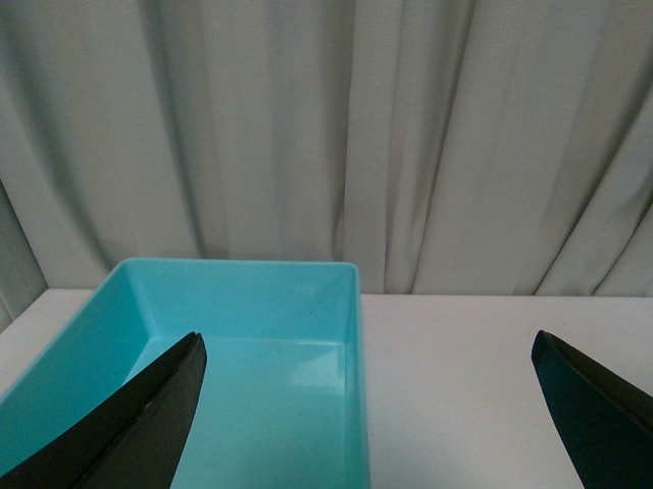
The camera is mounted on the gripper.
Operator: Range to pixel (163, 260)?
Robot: Approx. 16.2 inches.
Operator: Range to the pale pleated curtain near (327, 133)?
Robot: Approx. 16.4 inches.
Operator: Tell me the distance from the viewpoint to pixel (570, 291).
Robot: Approx. 21.3 inches.
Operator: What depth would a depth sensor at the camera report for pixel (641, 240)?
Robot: Approx. 18.9 inches.
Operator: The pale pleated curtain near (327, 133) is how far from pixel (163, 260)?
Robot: Approx. 8.3 inches.
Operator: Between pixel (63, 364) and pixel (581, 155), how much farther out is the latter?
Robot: Approx. 4.3 inches.
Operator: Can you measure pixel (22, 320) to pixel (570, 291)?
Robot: Approx. 27.7 inches.
